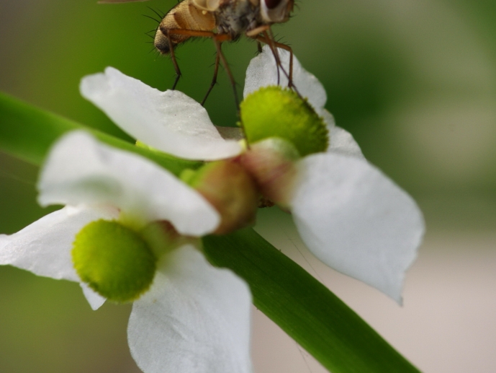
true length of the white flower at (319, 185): 0.7 inches
